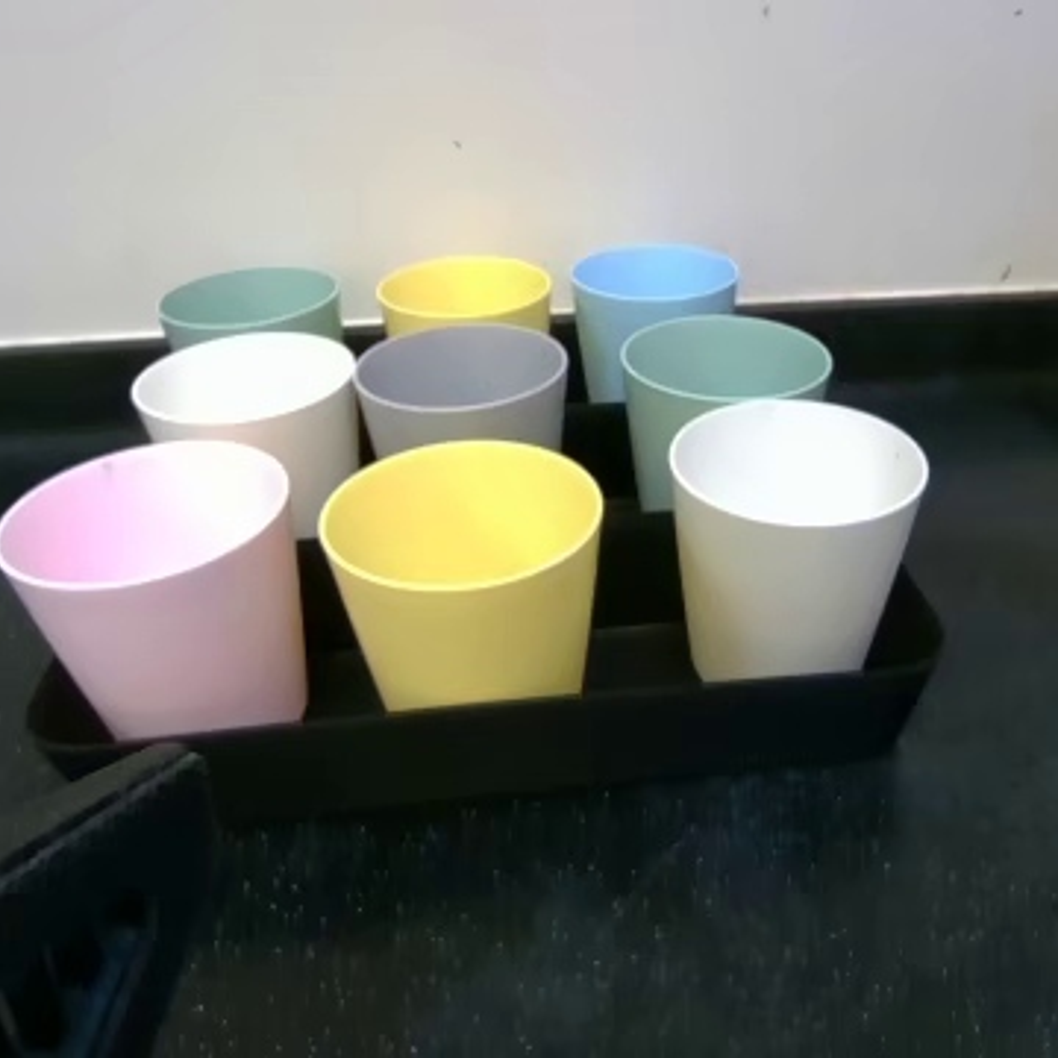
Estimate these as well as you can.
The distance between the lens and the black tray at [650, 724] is 27.0 centimetres.
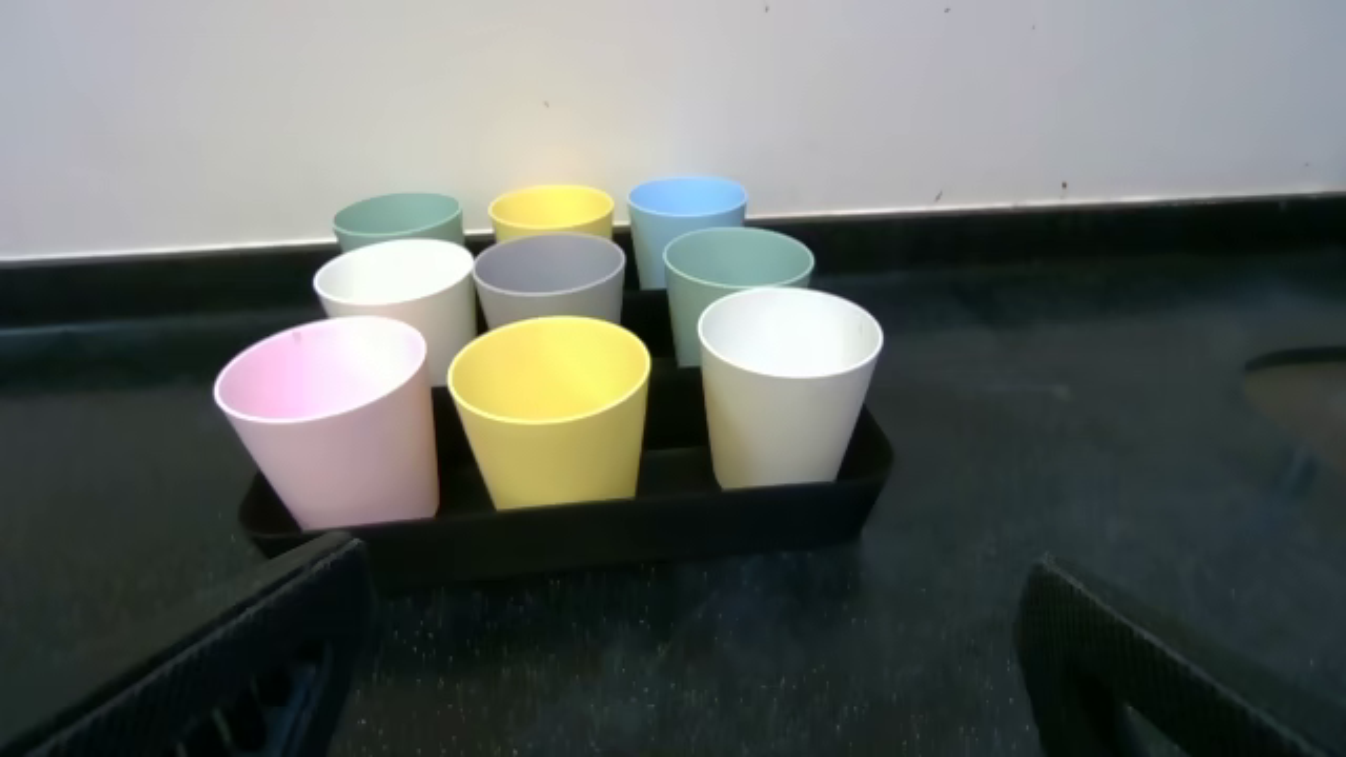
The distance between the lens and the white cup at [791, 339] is 30.5 centimetres.
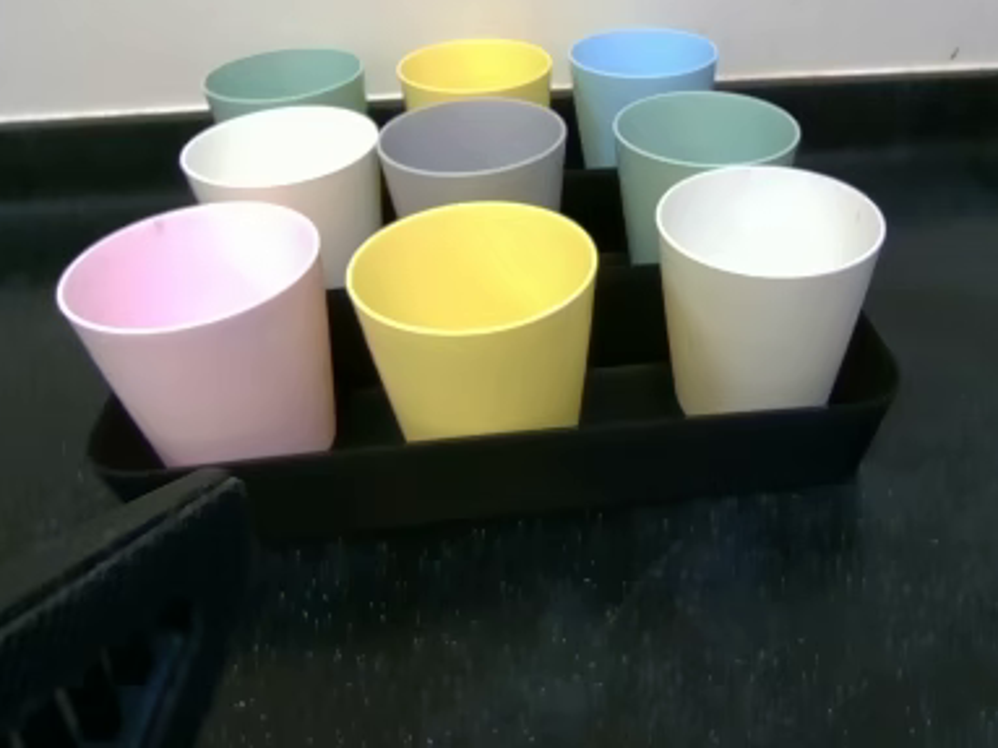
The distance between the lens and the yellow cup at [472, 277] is 30.1 centimetres.
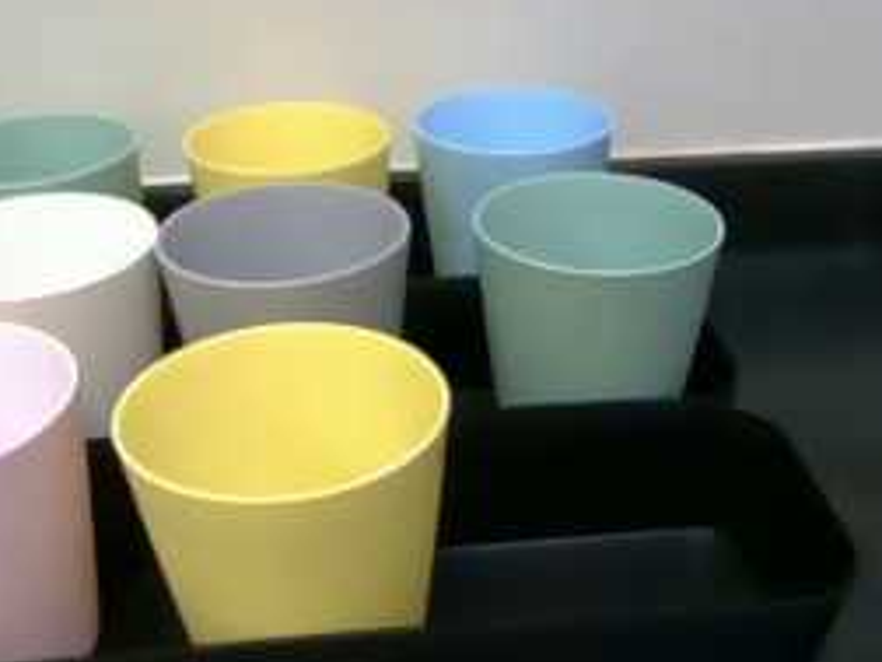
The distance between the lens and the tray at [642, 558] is 34.3 centimetres.
